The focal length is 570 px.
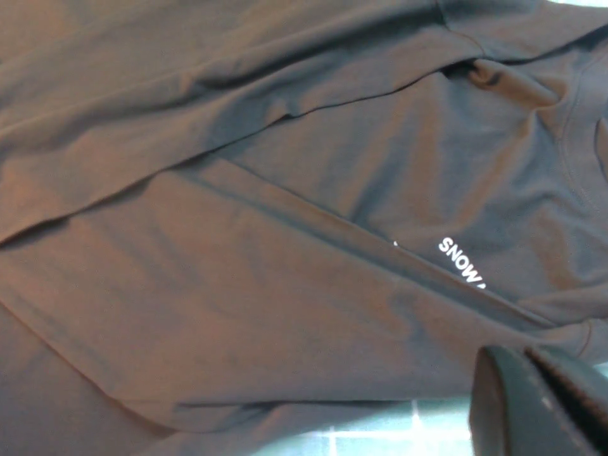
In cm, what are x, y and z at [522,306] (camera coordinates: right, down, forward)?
(13.4, 4.8, 34.9)

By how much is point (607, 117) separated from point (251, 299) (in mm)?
284

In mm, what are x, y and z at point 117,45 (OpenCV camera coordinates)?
(-135, -132, 425)

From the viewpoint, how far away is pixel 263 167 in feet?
1.269

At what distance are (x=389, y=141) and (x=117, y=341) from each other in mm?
218

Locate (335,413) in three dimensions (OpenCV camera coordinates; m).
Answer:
(0.018, 0.103, 0.319)

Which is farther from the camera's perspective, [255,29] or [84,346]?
[255,29]

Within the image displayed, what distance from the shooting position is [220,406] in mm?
319

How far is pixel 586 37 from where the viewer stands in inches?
17.23

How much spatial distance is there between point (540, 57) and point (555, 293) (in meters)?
0.189

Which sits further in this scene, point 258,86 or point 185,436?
point 258,86

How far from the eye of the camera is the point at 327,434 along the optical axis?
316mm

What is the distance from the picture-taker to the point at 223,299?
1.134 ft

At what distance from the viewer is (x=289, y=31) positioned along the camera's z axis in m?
0.436

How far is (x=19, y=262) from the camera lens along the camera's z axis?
356 mm

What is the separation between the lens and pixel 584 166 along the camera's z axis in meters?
0.392

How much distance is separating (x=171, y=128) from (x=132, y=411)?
18.7cm

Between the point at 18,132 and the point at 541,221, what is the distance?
35.3cm

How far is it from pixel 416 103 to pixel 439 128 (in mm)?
26

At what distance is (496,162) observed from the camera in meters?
0.390
